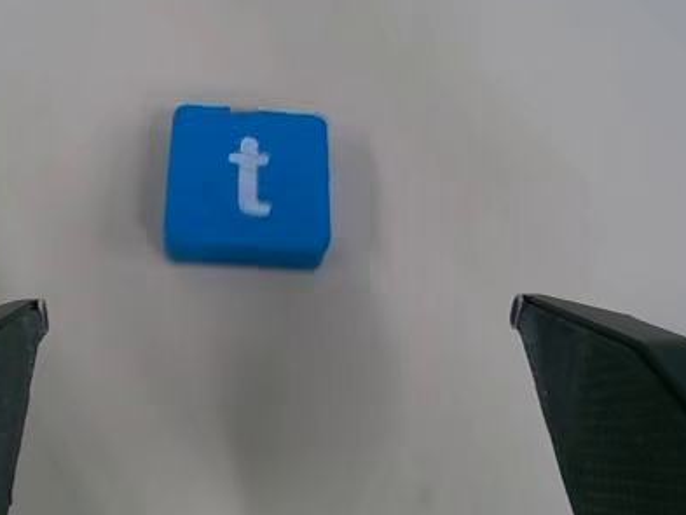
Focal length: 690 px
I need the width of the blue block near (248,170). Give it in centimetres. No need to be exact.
roughly 3 centimetres

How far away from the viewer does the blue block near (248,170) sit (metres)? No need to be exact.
roughly 0.14 metres

